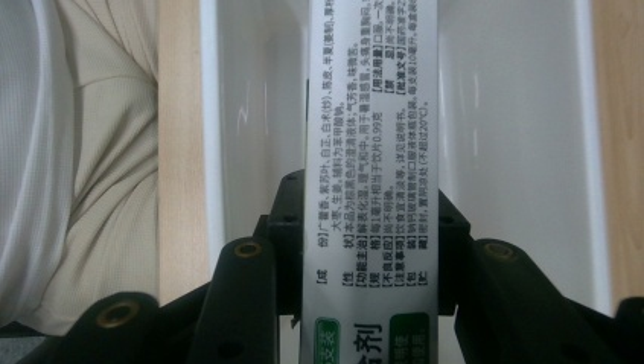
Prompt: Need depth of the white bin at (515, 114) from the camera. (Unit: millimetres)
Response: 288

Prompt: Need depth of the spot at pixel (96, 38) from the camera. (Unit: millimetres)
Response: 302

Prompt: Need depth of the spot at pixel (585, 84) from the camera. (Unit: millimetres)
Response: 293

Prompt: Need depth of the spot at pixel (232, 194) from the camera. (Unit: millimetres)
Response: 267

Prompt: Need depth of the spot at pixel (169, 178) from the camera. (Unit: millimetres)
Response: 264

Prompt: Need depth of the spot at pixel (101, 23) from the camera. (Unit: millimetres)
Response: 308

